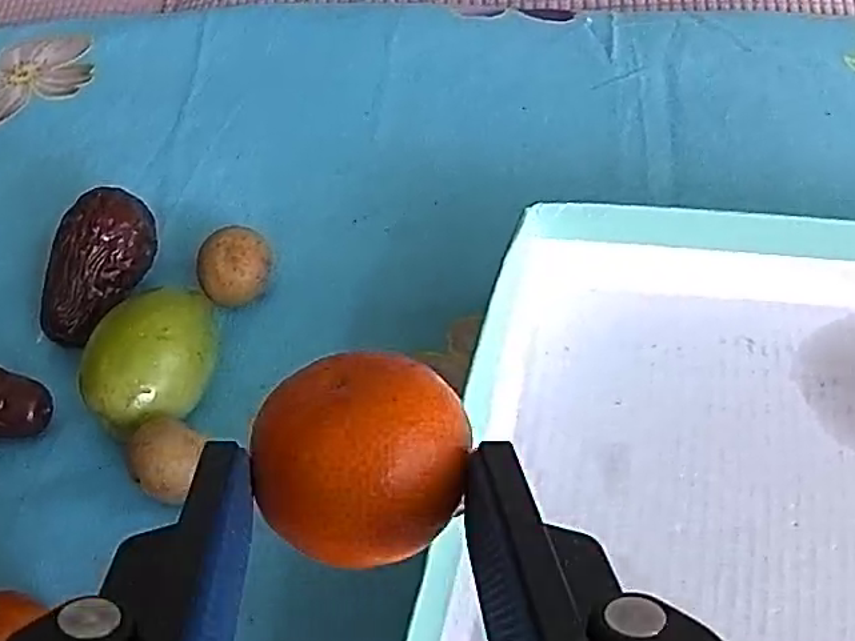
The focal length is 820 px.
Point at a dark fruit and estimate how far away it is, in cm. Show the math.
Pixel: (104, 244)
Opposite edges: (40, 320), (142, 201)
Size in pixels = sqrt((142 - 40)^2 + (320 - 201)^2) = 157 px
True size: about 5.4 cm
Depth = focal length * true size / size in pixels = 820 * 5.4 / 157 = 28.2 cm
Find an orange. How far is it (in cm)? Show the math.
Pixel: (356, 443)
Opposite edges: (360, 352), (360, 567)
Size in pixels = 567 - 352 = 215 px
True size: about 3.3 cm
Depth = focal length * true size / size in pixels = 820 * 3.3 / 215 = 12.6 cm
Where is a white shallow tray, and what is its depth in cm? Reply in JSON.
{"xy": [787, 503], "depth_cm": 18.0}
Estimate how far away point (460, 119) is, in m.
0.31
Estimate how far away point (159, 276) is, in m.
0.28
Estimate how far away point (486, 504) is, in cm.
10.2
